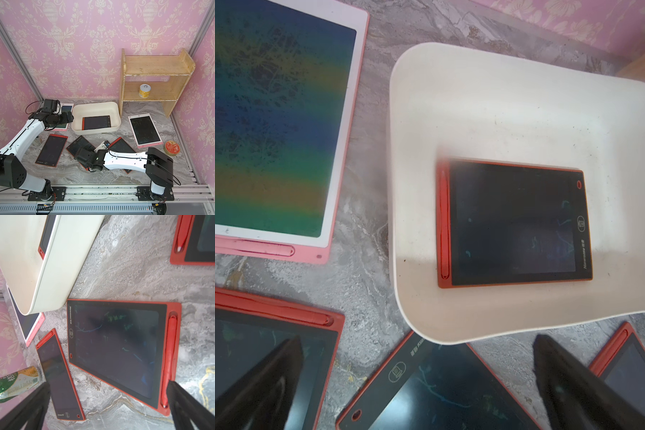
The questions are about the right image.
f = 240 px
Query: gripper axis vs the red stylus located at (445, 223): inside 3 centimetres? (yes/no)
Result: no
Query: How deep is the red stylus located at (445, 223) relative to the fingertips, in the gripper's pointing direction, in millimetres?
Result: 183 millimetres ahead.
